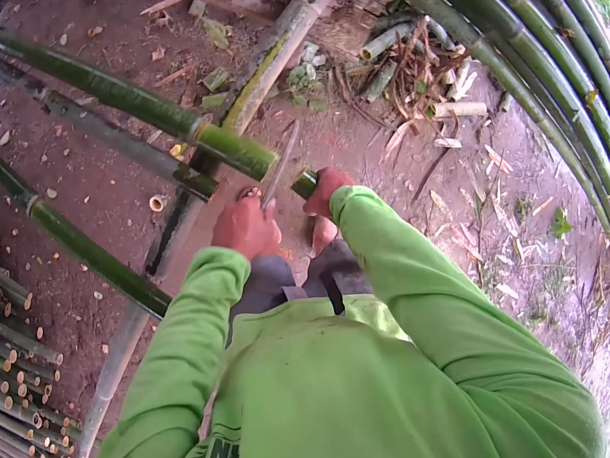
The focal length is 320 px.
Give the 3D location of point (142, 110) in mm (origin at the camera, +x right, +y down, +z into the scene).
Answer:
(-270, -202, 459)

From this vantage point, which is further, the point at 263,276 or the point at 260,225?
the point at 263,276

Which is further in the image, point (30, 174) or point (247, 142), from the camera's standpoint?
point (30, 174)

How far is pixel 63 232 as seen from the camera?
507 mm

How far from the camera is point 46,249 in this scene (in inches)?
42.17

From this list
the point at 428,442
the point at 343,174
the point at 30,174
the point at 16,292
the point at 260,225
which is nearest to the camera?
the point at 428,442

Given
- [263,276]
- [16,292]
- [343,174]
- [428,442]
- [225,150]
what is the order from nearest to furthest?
1. [428,442]
2. [225,150]
3. [343,174]
4. [263,276]
5. [16,292]

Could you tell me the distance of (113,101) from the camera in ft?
1.480

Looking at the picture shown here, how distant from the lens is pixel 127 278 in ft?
1.827

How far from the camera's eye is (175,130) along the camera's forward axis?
0.471m

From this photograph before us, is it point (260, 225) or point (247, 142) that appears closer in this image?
point (260, 225)

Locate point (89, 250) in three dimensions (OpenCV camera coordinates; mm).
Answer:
(-429, 43, 527)

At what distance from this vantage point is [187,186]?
51.1 centimetres

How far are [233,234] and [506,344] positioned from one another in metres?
0.342

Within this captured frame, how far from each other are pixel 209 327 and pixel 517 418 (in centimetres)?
31.5

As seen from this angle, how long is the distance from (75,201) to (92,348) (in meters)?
0.687

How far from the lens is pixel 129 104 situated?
1.482ft

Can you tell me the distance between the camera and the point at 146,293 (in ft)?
1.864

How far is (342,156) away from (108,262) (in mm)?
910

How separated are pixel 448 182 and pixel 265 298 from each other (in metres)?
1.034

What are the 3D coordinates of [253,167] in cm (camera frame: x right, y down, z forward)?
(-8.3, -10.0, 50.3)

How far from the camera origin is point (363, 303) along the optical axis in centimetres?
54.3

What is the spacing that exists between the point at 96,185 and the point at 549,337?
2.786 m
